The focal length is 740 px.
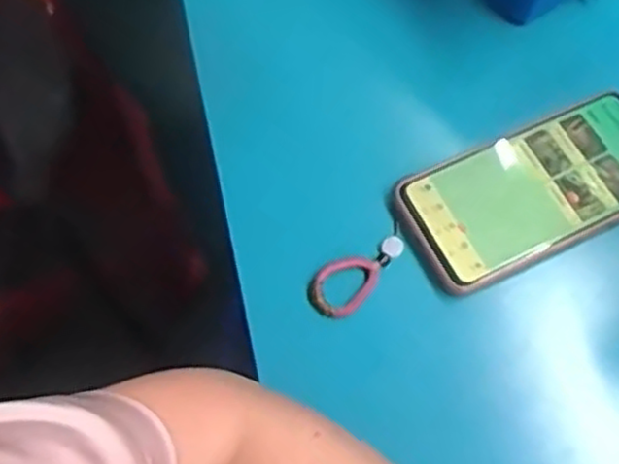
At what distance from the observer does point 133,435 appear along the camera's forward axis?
29.6cm

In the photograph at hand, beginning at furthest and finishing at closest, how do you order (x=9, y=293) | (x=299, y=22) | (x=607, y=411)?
1. (x=9, y=293)
2. (x=299, y=22)
3. (x=607, y=411)

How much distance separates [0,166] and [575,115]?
1.775 ft

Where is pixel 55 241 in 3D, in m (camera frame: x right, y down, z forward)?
(-0.273, 0.010, 0.792)

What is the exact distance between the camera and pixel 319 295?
0.42 m

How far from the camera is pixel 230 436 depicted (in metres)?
0.34

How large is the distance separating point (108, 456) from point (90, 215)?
528mm

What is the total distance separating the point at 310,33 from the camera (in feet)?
1.91

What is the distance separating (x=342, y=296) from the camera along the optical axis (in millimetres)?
428

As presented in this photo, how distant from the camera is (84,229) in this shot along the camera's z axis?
78.5 centimetres

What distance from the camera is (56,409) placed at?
28.9 centimetres

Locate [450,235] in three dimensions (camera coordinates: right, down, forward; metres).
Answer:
(0.083, 0.002, 0.436)

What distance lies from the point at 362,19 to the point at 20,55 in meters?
0.34

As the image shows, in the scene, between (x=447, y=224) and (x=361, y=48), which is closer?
(x=447, y=224)

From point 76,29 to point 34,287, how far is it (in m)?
0.36

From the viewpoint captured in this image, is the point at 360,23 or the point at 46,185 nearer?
the point at 360,23

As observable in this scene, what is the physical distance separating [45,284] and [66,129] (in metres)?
0.19

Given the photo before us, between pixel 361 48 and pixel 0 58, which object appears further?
pixel 0 58

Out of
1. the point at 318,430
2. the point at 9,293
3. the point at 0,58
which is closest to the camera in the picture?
the point at 318,430

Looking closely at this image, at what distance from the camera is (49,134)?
0.73 metres

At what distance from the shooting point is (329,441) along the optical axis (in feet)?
1.14

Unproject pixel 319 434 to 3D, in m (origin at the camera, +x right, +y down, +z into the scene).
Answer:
(0.005, 0.096, 0.348)

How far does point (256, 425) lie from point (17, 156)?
49.7 centimetres
